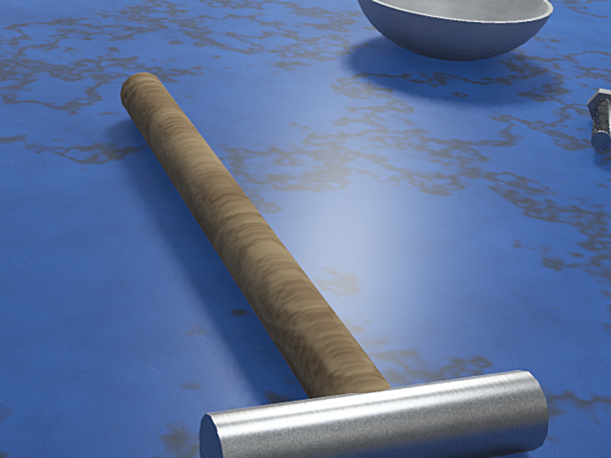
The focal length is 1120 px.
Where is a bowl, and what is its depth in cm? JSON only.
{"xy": [457, 32], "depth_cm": 74.1}
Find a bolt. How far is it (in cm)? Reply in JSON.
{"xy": [600, 119], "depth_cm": 65.4}
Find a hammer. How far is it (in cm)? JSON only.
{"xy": [321, 338], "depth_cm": 38.2}
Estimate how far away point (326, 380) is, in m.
0.366
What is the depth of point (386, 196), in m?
0.560
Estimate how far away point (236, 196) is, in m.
0.480
